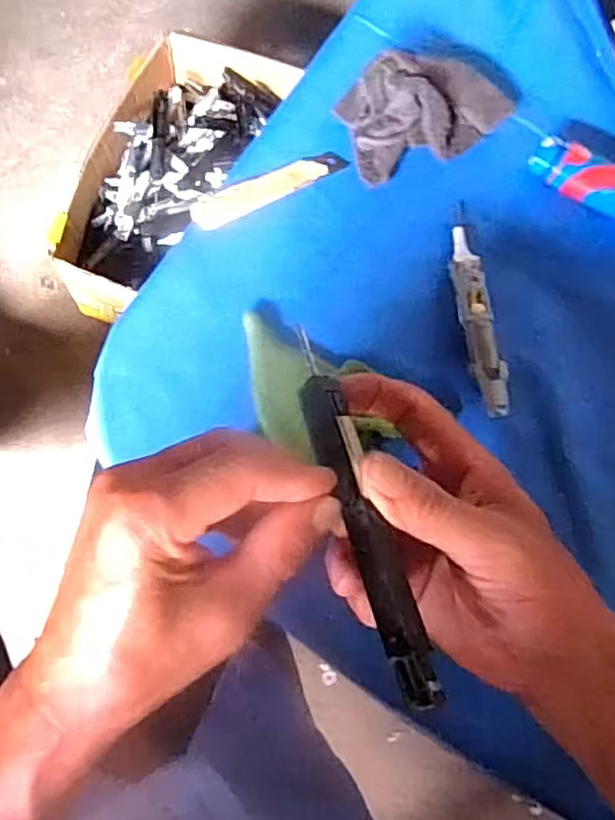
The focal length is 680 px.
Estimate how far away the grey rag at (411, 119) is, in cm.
47.7
